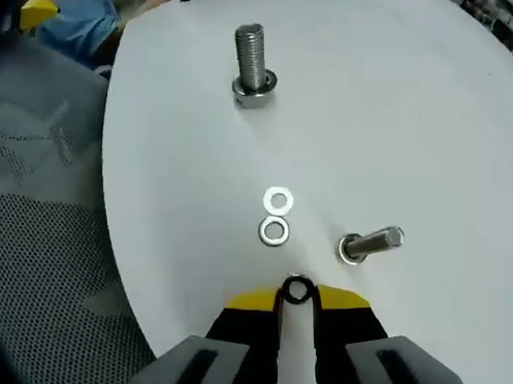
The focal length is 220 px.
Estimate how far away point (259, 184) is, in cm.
14.5
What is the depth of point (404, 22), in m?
0.26
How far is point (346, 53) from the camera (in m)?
0.20
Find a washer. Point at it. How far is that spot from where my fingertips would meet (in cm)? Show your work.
Where the fingertips would meet: at (306, 279), depth ≈ 12.8 cm
Washer: at (276, 191), depth ≈ 14.3 cm
Forward = object depth - fingertip depth = 14.3 - 12.8 = 1.5 cm
Right of the fingertips ≈ -2.0 cm
Down from the fingertips ≈ -5.5 cm
Straight-line distance = √(forward² + right² + down²) = √(1.5² + (-2.0)² + (-5.5)²) = 6.0 cm
